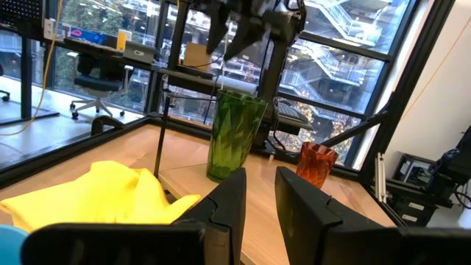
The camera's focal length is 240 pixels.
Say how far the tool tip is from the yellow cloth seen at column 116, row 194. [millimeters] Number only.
292
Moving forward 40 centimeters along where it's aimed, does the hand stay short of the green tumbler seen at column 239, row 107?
no
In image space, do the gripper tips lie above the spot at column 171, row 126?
no
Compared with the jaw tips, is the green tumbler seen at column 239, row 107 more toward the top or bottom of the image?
top
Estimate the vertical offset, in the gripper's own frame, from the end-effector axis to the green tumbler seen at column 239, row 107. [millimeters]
down 37
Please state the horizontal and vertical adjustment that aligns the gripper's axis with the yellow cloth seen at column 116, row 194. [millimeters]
left 180, then down 136
